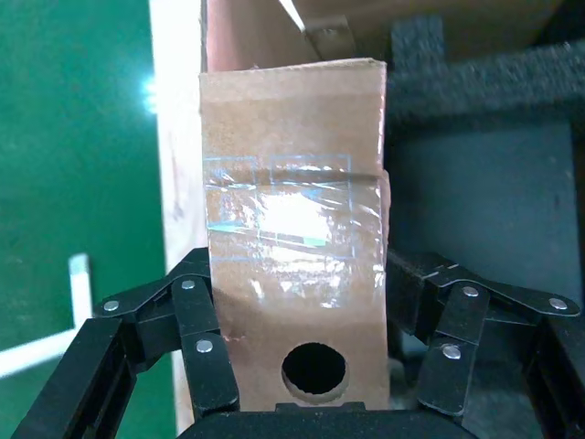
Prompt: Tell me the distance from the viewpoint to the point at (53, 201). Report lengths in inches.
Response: 18.4 inches

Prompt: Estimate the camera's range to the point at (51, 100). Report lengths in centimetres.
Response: 46.0 centimetres

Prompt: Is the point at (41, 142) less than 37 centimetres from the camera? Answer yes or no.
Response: no

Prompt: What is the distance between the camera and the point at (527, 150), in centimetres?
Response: 38.3 centimetres

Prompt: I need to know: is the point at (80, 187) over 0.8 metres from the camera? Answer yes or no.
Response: no

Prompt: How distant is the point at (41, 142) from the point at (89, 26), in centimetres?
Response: 14.9 centimetres

